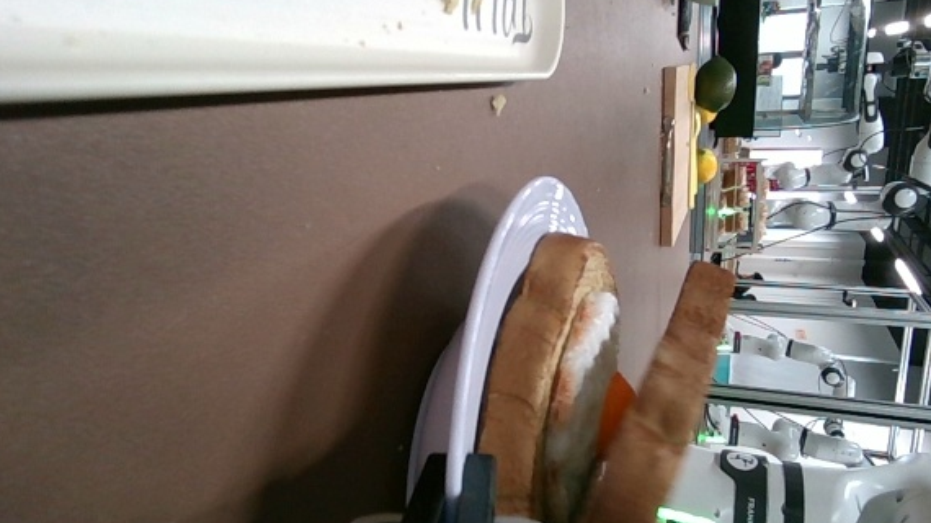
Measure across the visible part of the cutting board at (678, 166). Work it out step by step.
Real span: about 24.5 cm
Opposite edges: (678, 67), (678, 236)
Span in pixels = 236 - 67 = 169 px
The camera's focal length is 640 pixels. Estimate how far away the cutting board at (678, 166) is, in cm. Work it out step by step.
Distance from the camera = focal length * real span / span in pixels = 640 * 24.5 / 169 = 92.8 cm
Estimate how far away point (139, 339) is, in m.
0.108
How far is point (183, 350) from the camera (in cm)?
11.8
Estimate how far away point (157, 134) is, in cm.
11.0
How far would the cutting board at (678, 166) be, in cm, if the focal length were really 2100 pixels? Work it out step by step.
Distance from the camera = focal length * real span / span in pixels = 2100 * 24.5 / 169 = 304.4 cm
